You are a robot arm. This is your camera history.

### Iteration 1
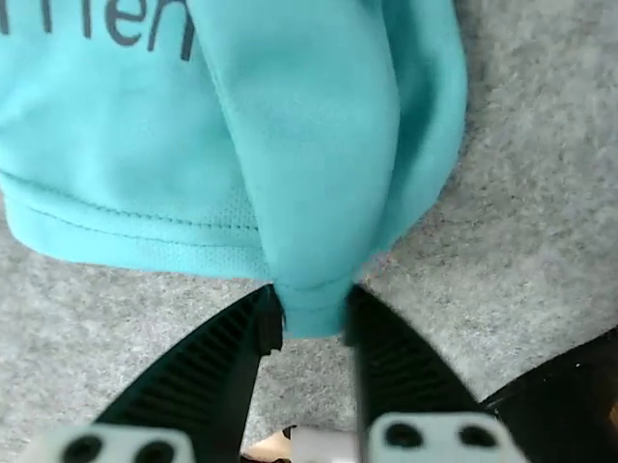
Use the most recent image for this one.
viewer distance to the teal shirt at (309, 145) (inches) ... 4
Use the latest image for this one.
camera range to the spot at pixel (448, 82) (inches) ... 4

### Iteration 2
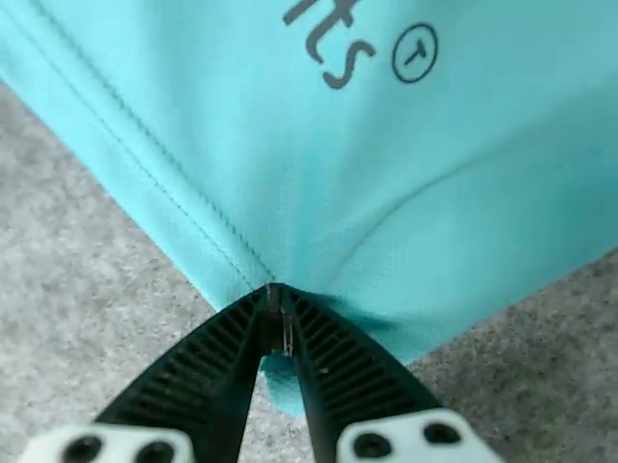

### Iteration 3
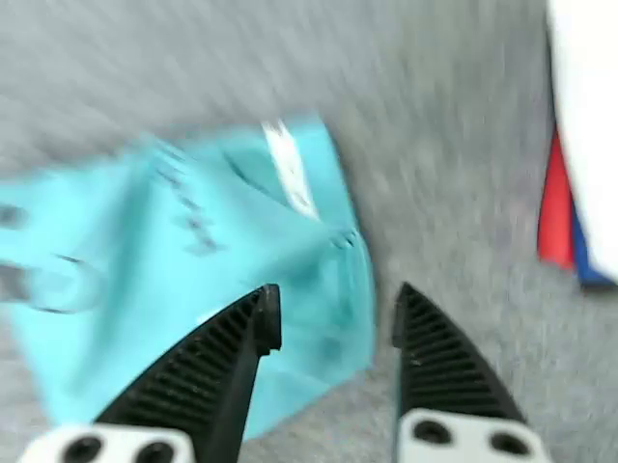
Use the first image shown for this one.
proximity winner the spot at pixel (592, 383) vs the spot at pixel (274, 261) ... spot at pixel (274, 261)
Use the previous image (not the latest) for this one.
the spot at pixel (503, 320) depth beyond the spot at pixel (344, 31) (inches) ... 1
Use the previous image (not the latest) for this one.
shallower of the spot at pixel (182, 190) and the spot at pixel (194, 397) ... spot at pixel (194, 397)
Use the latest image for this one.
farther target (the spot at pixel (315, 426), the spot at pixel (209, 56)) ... spot at pixel (315, 426)
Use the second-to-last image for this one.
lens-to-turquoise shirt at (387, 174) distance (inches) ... 5
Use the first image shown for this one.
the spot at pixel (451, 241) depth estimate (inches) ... 6
